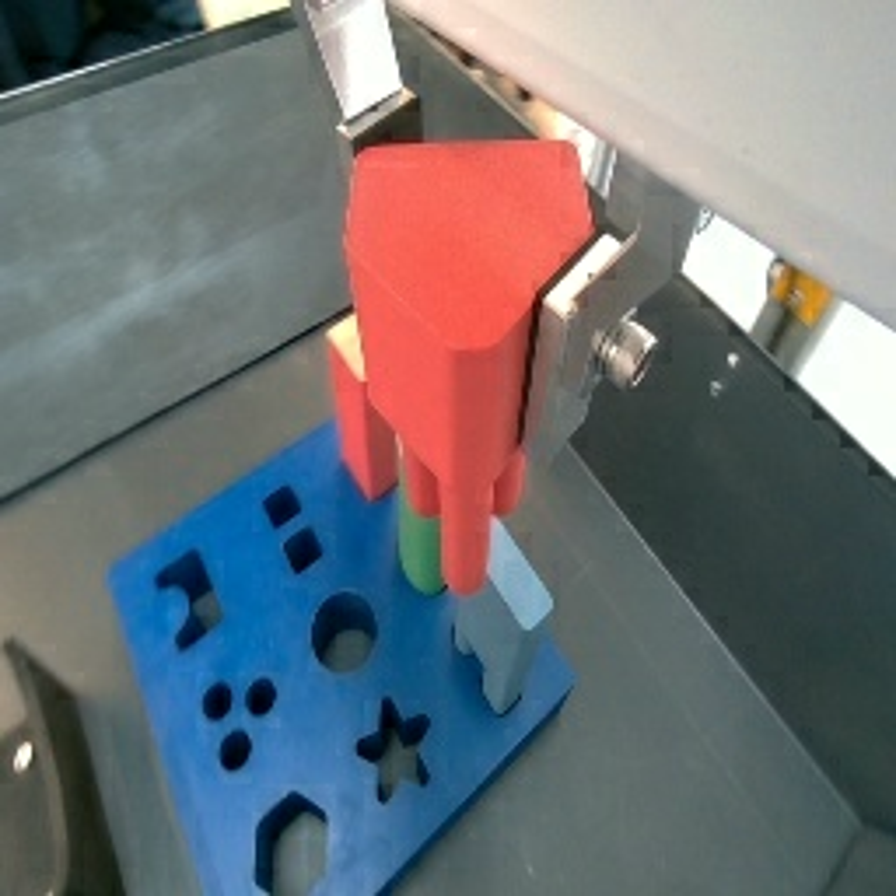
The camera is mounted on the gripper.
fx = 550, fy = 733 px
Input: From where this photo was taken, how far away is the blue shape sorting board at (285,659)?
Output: 35.0 centimetres
